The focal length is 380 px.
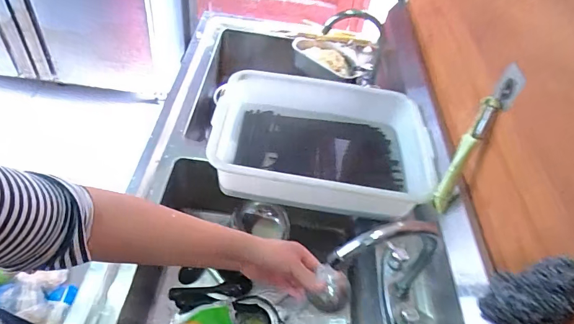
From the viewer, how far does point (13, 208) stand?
268 millimetres

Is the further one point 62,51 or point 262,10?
point 262,10

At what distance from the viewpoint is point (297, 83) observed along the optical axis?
2.695 feet

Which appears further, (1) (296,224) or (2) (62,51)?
(2) (62,51)

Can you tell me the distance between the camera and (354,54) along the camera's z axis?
1.106 metres

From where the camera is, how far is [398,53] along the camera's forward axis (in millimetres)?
972

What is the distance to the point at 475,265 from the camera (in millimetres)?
619

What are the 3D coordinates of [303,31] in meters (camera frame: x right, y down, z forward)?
(0.047, -0.383, 1.126)

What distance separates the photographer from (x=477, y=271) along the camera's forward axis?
616mm

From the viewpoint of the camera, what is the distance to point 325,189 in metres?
0.642

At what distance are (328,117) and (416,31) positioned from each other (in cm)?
31.7

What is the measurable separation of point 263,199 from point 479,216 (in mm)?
351

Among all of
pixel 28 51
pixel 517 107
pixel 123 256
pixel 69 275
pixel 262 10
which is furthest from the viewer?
pixel 262 10

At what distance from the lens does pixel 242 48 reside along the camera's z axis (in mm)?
1115

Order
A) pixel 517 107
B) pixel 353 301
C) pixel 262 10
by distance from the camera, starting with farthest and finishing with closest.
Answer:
1. pixel 262 10
2. pixel 353 301
3. pixel 517 107

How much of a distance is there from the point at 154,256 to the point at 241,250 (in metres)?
0.108

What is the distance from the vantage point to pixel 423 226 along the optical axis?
46.1 centimetres

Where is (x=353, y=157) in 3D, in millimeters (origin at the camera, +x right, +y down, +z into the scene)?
(150, -10, 871)

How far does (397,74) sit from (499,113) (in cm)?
37.5

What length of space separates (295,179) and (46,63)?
150.1 centimetres

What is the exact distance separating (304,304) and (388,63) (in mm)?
593

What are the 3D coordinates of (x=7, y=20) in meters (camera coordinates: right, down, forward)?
(-1.108, -0.559, 1.455)
